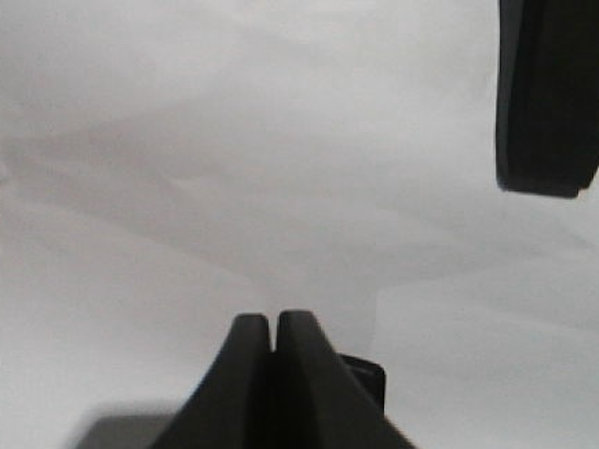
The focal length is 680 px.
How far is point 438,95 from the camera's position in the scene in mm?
271

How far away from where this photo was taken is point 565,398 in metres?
0.231

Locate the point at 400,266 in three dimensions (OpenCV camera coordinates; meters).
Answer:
(0.036, 0.015, 0.251)

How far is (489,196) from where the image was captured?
25.6 centimetres

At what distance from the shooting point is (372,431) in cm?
8.2

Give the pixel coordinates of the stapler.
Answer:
(364, 378)

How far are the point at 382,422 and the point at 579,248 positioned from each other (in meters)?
0.185

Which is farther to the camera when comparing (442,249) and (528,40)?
(442,249)

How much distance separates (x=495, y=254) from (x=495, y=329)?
0.089 ft

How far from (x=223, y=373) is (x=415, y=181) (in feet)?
0.584

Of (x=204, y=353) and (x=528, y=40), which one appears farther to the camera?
(x=204, y=353)

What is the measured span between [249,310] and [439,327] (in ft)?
0.224

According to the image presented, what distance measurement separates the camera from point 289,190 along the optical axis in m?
0.265

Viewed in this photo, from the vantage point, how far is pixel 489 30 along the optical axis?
0.917 ft

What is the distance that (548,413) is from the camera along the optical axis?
230 millimetres

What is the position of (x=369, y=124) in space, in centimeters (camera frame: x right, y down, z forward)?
(2.8, -4.0, 27.0)

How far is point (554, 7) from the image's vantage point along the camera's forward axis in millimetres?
158
